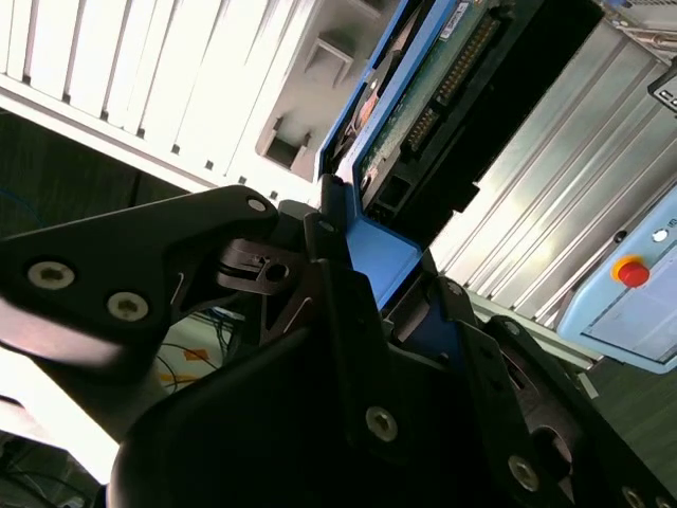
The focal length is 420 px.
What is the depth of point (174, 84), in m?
0.430
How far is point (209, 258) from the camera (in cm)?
10.3
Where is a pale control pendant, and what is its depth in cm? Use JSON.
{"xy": [635, 311], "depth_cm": 53.3}
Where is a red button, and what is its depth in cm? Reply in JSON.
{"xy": [634, 273], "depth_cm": 47.1}
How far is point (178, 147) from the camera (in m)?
0.468
